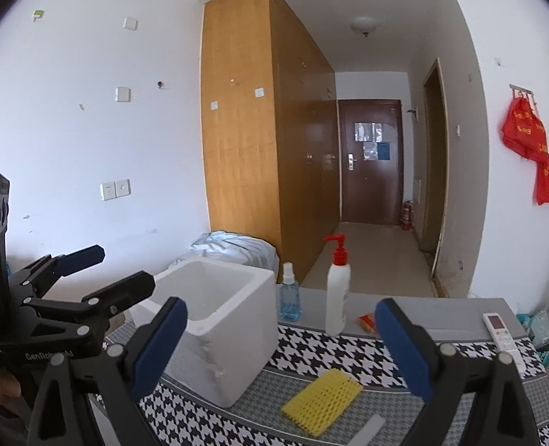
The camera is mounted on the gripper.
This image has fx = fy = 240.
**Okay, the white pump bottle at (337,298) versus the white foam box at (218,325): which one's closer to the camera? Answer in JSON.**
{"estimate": "white foam box"}

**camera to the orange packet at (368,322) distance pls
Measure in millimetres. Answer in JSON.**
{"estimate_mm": 420}

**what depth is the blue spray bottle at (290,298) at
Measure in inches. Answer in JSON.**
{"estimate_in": 18.7}

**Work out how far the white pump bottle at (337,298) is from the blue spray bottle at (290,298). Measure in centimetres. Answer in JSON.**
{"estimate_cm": 11.2}

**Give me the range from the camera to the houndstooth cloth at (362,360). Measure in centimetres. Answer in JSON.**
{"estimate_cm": 34.4}

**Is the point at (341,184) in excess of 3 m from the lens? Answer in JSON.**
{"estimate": true}

